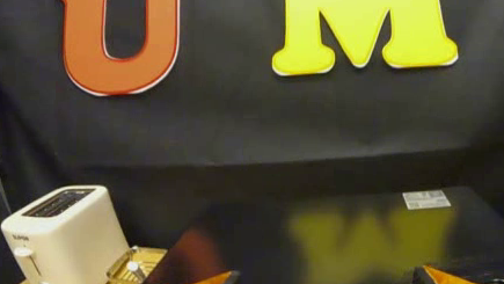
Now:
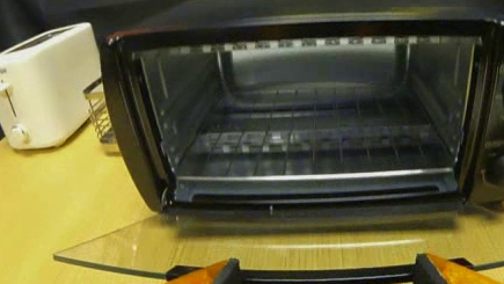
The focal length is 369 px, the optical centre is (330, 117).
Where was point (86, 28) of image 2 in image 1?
[103, 193]
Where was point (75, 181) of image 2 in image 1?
out of view
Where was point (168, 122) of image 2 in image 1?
out of view
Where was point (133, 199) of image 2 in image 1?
out of view
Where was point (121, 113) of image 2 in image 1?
out of view
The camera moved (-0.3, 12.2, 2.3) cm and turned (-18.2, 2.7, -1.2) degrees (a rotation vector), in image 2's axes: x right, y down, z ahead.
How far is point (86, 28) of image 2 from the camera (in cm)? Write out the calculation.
Same point in image 1: (103, 193)
Lens distortion: too large to triangulate
Depth ≈ 45.7 cm
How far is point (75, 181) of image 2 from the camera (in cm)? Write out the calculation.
Same point in image 1: out of view, so can't triangulate
Depth ≈ 34.0 cm
